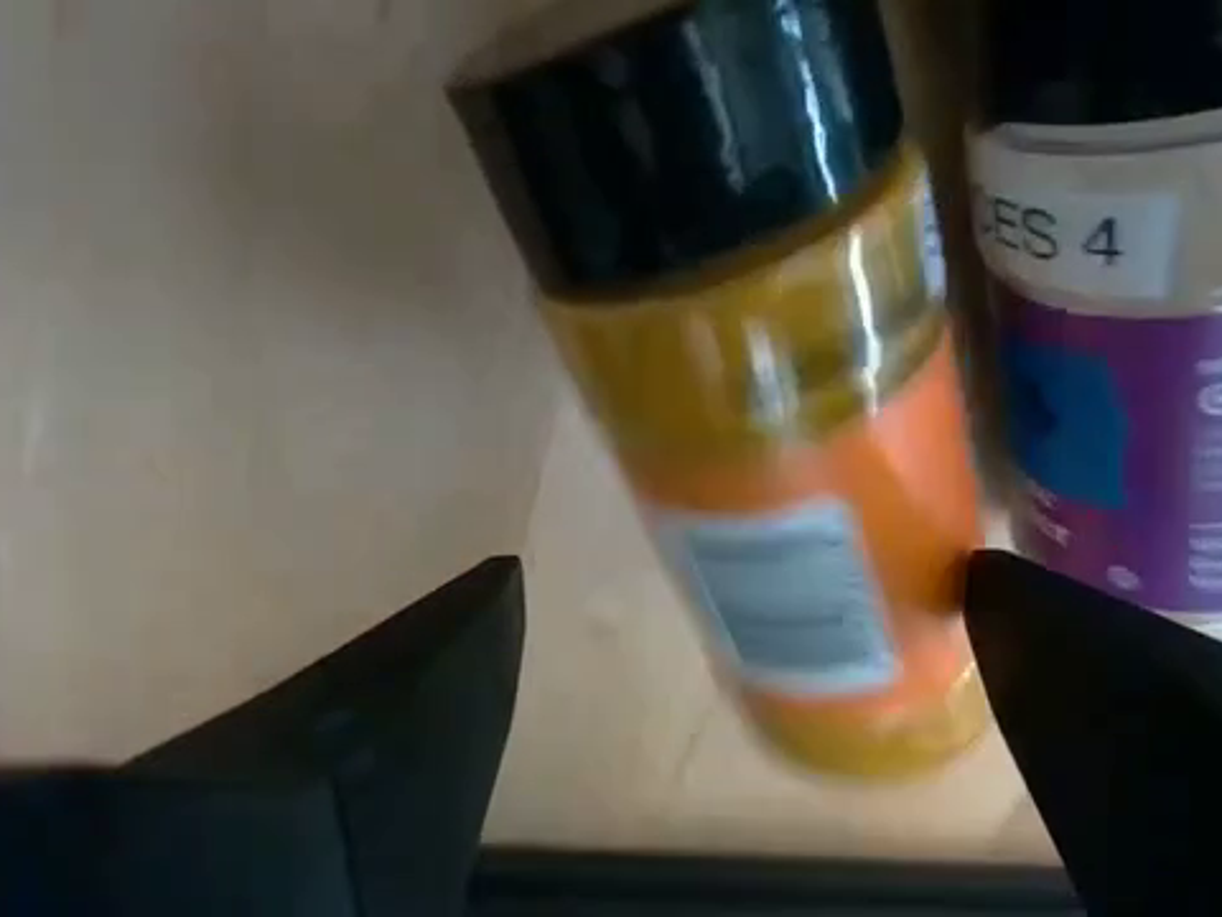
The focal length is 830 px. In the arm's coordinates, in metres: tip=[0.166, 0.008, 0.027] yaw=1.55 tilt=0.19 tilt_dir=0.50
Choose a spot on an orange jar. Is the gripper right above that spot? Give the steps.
Orange jar: at (775, 434)
Spot straight below the gripper: (735, 597)
Error right in the image ≈ 0.000 m
Error up in the image ≈ 0.029 m
Image right, in the arm's axes = (cos(yaw), sin(yaw)) = (cos(1.55), sin(1.55)) = (0.021, 1.000)
Image up, in the arm's axes = (-sin(yaw), cos(yaw)) = (-1.000, 0.021)
Move = error right · image right + error up · image up = 0.000 · (0.021, 1.000) + 0.029 · (-1.000, 0.021) = (-0.029, 0.001) m
New position = tip + move = (0.166, 0.008) + (-0.029, 0.001) = (0.137, 0.009) m
Length of the move = √((-0.029)² + 0.001²) = 0.029 m
Lined up (within 0.02 m)? 0.029 ≥ 0.02, so no
